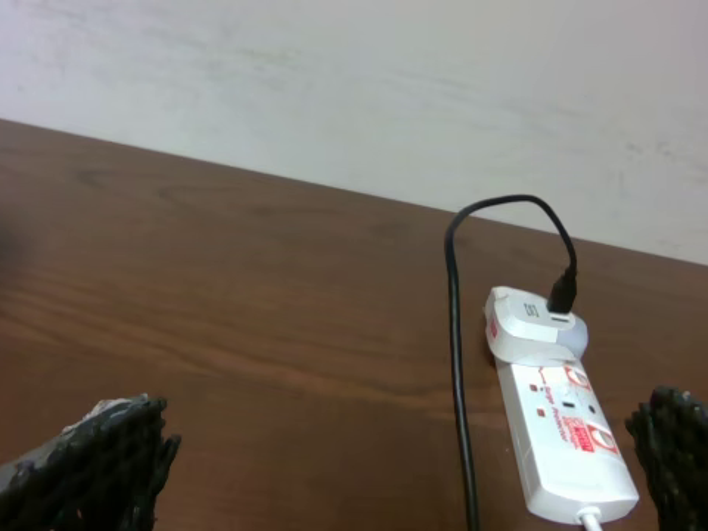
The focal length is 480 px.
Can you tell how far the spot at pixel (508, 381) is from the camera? ~34 centimetres
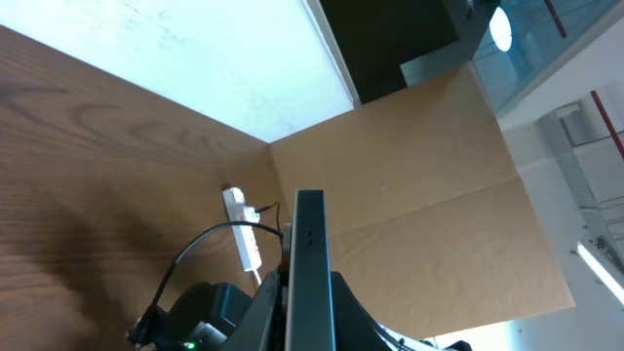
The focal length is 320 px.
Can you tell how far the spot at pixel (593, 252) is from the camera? ~277 centimetres
